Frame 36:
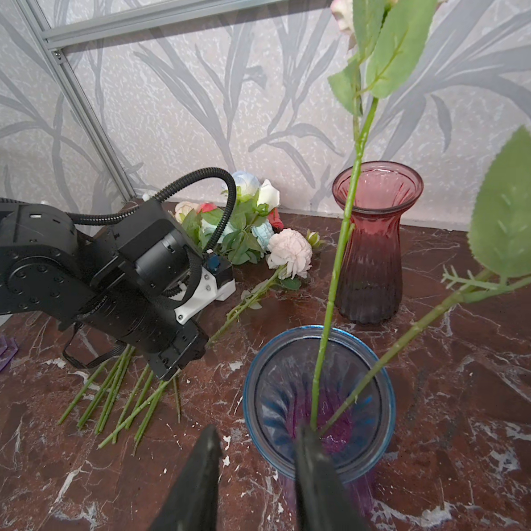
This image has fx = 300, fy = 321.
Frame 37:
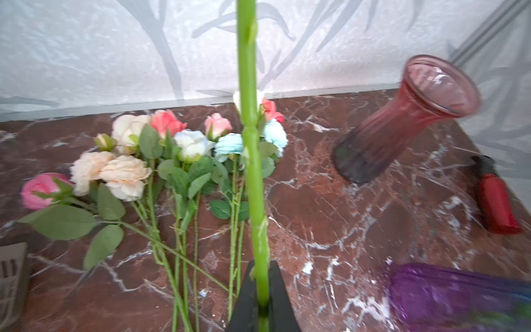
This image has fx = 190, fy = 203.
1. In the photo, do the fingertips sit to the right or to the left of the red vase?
left
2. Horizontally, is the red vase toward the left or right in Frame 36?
right
